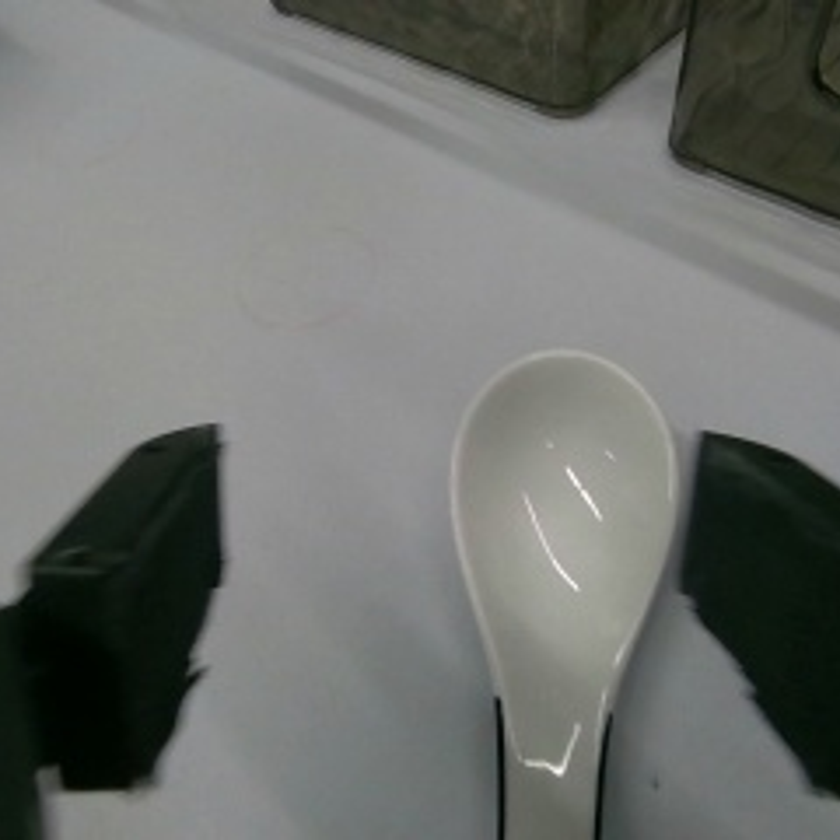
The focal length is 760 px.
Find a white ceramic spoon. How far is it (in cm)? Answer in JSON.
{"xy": [565, 509], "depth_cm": 15.4}
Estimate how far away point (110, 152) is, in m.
0.26
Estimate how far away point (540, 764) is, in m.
0.13
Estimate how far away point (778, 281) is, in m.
0.18
